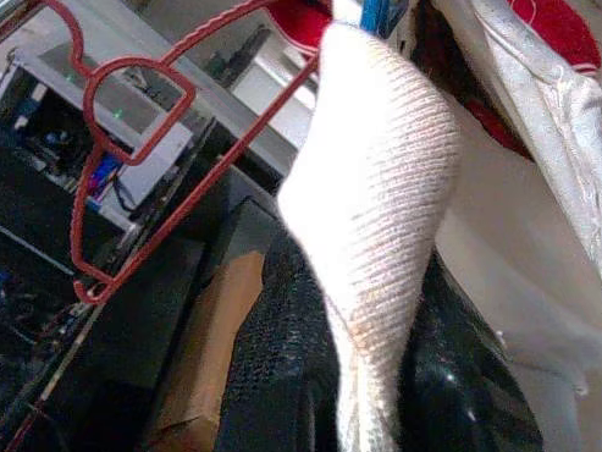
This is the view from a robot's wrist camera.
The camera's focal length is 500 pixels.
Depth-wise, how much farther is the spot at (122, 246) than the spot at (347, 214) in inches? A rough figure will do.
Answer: approximately 40 in
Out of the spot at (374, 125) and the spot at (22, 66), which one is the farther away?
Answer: the spot at (22, 66)
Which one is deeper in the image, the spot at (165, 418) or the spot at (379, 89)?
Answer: the spot at (165, 418)
